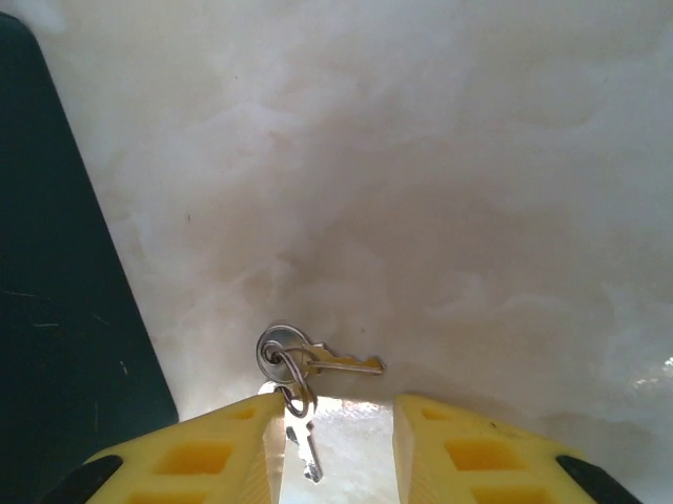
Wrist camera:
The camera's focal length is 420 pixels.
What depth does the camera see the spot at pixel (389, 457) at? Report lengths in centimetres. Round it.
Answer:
10 cm.
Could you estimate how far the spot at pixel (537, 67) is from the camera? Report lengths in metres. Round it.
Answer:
0.07 m.
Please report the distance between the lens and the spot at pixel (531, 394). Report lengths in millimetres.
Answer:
81 mm.
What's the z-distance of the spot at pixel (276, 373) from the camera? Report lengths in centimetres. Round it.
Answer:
10 cm.
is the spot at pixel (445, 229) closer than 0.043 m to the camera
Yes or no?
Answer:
No.
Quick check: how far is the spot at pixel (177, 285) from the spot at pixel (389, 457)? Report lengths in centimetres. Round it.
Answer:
7 cm.
